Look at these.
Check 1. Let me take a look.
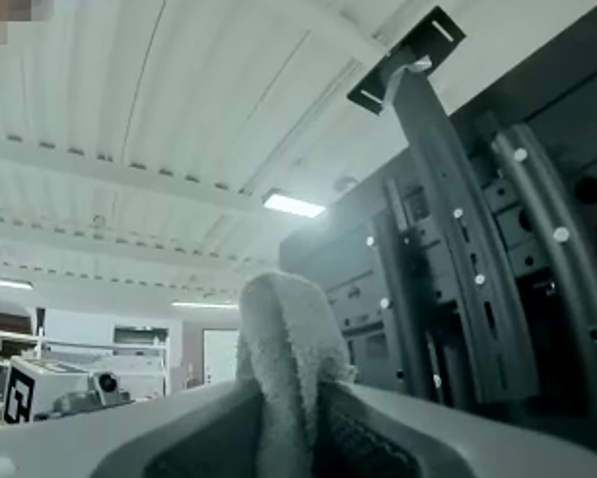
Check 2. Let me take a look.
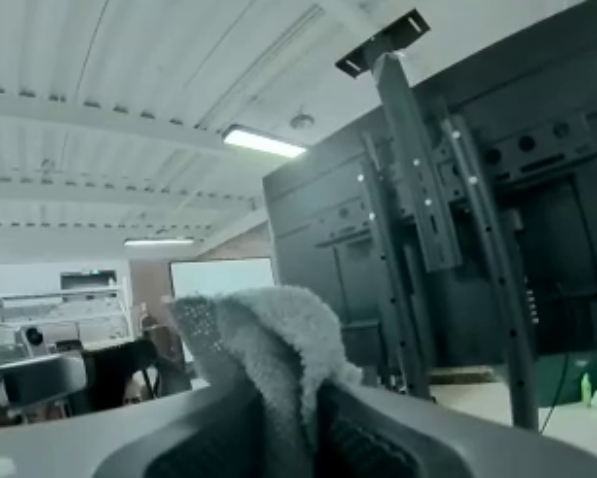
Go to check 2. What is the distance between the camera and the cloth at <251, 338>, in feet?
0.3ft
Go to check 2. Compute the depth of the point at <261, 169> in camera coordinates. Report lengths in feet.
12.3ft
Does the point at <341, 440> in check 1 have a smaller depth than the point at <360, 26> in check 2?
yes
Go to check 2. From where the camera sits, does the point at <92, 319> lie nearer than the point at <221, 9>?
no
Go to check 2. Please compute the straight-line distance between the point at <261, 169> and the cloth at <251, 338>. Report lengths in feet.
12.5ft
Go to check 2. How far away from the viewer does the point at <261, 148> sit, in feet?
7.9ft
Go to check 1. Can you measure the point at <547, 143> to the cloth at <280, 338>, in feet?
1.5ft
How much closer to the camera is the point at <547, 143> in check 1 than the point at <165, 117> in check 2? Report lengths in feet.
6.6ft
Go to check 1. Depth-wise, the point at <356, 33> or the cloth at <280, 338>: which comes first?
the cloth at <280, 338>
